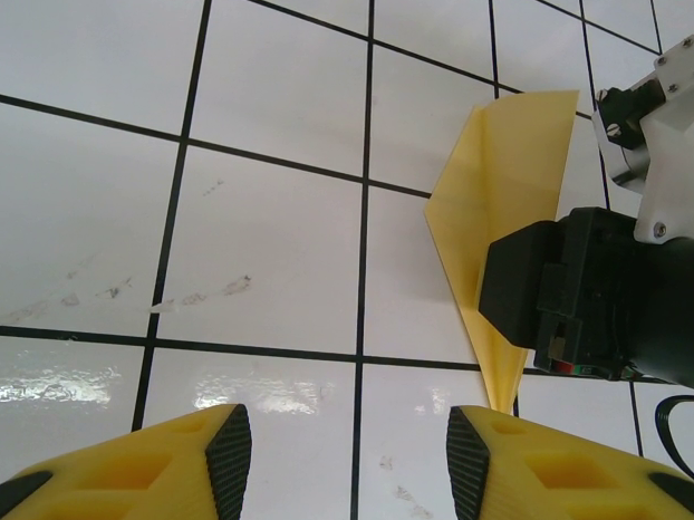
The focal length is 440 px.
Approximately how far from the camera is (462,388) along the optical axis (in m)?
0.244

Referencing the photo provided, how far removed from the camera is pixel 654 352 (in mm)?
151

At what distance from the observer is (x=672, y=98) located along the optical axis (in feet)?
0.581

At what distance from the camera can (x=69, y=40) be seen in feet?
0.688

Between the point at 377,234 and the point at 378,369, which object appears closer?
the point at 378,369

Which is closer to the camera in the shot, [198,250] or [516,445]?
[516,445]

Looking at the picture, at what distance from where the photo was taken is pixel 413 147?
0.274m

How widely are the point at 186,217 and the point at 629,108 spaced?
0.664ft

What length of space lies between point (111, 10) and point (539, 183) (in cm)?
26.5

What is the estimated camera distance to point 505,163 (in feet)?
0.956

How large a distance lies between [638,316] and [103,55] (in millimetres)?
261

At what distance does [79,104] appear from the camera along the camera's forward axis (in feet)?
0.670

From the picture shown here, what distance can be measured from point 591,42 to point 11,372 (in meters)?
0.461

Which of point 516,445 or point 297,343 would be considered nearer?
point 516,445

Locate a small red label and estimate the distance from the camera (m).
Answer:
(560, 364), 0.174 m

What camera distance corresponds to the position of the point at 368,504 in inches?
8.20

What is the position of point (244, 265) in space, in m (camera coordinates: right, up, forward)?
(-0.050, -0.002, 0.215)

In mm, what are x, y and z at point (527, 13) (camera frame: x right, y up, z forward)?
(144, 197, 353)
